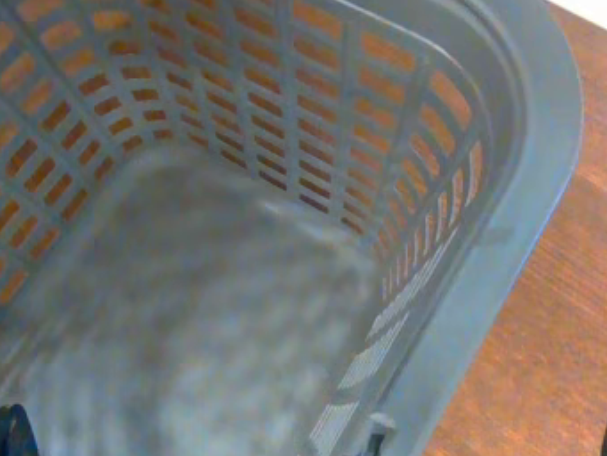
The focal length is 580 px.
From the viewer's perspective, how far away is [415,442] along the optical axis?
14.9 cm

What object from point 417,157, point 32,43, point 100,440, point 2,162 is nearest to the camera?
point 417,157

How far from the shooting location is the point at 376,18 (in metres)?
0.239

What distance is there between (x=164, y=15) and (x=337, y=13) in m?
0.132

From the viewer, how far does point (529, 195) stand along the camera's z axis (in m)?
0.171

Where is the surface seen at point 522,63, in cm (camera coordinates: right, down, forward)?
(7.4, -5.5, 19.1)

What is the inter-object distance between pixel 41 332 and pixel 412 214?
0.285 meters

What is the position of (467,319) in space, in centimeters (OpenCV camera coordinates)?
(4.6, 2.5, 15.9)

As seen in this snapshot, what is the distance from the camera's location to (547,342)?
16.87 inches

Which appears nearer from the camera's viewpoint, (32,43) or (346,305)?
(32,43)

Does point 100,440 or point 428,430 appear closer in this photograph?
point 428,430

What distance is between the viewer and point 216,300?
43.0cm

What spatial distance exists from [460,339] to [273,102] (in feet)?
0.763

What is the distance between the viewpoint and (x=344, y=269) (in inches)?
16.95

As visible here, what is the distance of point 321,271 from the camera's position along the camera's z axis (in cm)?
43.2

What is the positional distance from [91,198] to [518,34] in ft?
1.160

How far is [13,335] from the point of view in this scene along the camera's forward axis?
42.6cm

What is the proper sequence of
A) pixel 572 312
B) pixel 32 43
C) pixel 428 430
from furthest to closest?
pixel 572 312 > pixel 32 43 > pixel 428 430

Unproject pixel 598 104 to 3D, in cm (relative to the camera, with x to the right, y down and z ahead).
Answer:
(26.0, -10.9, 49.6)

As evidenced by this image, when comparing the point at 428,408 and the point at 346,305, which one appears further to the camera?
the point at 346,305

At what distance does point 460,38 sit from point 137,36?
231 mm

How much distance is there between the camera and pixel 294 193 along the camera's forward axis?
43.6 centimetres

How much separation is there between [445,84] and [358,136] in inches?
3.92
